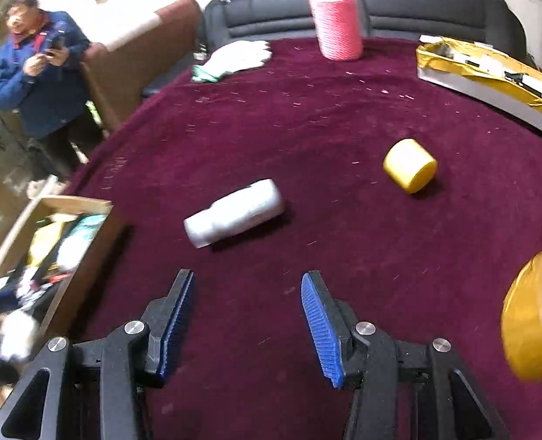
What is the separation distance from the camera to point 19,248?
0.283m

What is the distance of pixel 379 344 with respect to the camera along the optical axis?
0.230 ft

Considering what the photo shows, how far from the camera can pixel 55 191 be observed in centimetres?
198.8

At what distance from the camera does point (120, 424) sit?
38 millimetres

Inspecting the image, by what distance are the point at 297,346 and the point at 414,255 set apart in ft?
0.372

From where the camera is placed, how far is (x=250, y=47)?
0.502 m

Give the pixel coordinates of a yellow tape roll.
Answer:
(540, 312)

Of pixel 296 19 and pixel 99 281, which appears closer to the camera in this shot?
pixel 99 281

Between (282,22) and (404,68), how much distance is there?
1146mm

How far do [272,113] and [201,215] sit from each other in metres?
0.204

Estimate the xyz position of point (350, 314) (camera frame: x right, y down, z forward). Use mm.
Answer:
(28, 32, 87)

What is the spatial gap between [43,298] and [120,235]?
0.122 metres

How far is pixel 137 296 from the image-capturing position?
228 mm

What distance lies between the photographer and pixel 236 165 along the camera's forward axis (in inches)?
12.10

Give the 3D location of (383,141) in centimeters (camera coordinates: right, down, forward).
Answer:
(12.7, -8.7, 27.5)

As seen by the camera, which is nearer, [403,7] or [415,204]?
[415,204]

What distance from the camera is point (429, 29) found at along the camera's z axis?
2.953ft

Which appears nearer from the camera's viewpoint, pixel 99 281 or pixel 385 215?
pixel 385 215
